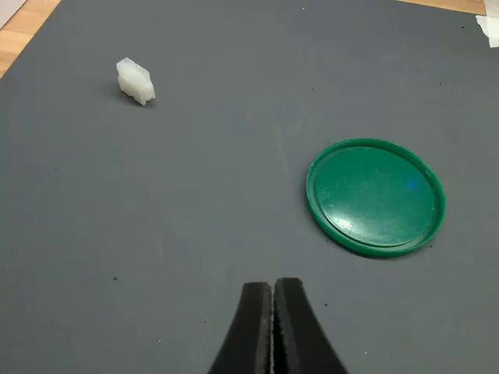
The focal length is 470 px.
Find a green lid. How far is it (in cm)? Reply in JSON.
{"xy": [376, 199], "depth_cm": 29.3}
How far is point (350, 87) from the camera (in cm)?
35.3
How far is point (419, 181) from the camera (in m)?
0.30
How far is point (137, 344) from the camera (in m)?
0.24
